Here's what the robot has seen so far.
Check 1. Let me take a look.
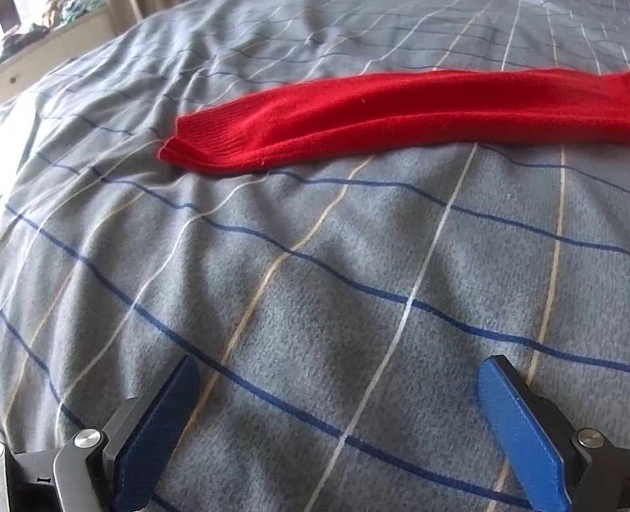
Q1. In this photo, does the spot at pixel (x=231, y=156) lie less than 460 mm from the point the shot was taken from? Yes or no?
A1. yes

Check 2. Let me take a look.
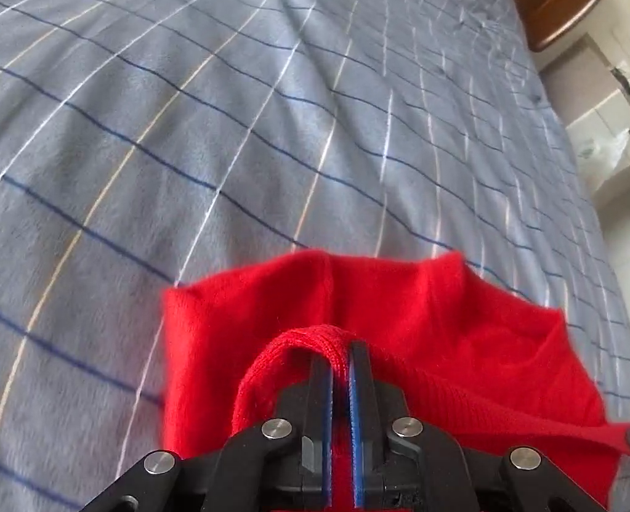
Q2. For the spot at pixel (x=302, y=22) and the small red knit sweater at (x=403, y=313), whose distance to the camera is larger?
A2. It would be the spot at pixel (x=302, y=22).

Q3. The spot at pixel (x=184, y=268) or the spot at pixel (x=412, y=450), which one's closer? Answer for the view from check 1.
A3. That would be the spot at pixel (x=412, y=450).

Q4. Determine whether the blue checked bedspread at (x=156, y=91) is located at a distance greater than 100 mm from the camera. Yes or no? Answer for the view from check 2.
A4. yes

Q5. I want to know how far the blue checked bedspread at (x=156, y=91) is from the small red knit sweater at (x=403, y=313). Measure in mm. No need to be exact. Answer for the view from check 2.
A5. Best guess: 194 mm.

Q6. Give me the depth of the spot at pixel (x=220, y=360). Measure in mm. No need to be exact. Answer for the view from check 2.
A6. 142 mm, roughly.

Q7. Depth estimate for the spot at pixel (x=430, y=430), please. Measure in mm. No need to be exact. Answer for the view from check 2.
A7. Around 74 mm.

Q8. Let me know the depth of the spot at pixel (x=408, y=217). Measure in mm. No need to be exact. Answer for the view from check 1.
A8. Somewhere near 152 mm.

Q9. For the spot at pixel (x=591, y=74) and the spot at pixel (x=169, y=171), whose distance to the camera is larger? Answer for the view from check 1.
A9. The spot at pixel (x=591, y=74) sits farther back.

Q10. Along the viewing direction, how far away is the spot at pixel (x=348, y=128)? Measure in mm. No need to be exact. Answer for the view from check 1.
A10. Roughly 192 mm.

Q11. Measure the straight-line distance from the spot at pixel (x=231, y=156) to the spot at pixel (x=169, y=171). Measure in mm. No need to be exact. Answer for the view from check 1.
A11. approx 38 mm

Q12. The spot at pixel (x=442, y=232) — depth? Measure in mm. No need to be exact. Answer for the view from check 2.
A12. The camera is 267 mm from the spot at pixel (x=442, y=232).

